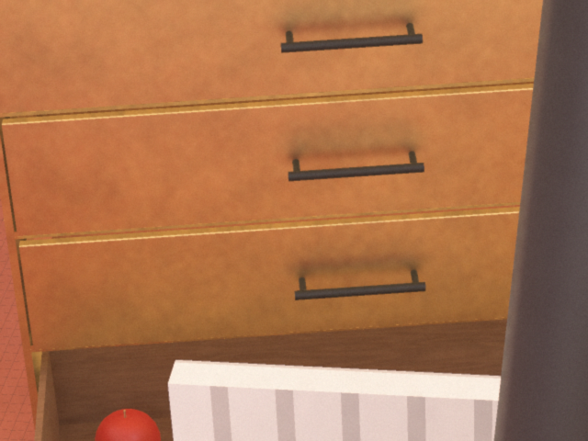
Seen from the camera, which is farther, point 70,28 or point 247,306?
point 247,306

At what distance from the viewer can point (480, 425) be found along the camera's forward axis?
1.00 metres

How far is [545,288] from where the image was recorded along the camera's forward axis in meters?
0.67

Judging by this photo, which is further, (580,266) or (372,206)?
(372,206)

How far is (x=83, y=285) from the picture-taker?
2.29m

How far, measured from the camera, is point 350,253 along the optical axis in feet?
7.48

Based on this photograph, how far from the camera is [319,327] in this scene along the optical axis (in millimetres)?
2334

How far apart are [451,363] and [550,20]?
6.041 feet

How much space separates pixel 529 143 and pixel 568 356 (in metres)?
0.07

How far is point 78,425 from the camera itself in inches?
96.82

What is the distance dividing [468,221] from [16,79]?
53.1cm

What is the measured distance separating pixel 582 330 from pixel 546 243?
0.03 m

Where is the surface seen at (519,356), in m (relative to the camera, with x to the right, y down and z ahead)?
(0.078, 0.047, 0.691)

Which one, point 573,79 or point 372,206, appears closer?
point 573,79

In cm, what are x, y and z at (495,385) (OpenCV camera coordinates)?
(10.1, 8.2, 100.3)

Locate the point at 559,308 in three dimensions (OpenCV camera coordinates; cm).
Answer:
(8.8, 2.9, 66.3)

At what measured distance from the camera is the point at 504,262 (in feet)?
7.54

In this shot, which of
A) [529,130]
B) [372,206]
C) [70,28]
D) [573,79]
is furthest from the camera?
[372,206]

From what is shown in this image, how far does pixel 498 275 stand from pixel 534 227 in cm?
165.7

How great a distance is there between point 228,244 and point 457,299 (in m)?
0.28

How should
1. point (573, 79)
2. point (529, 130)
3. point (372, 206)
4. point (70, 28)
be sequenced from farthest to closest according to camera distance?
point (372, 206), point (70, 28), point (529, 130), point (573, 79)

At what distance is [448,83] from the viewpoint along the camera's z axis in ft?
7.12

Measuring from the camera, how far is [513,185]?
2.24m
